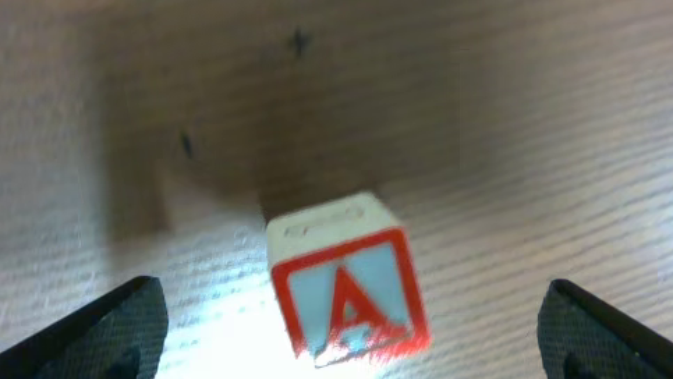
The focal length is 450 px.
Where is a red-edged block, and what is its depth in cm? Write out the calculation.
Pixel: (393, 337)
Opposite edges: (287, 325), (417, 286)
Apparent span = √((417 - 287)² + (325 - 286)²) = 136 px
Real span ≈ 2.7 cm
Distance = focal length · real span / apparent span = 450 · 2.7 / 136 = 8.9 cm
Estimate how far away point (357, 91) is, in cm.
12.0
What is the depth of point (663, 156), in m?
0.144
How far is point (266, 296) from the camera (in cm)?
12.2
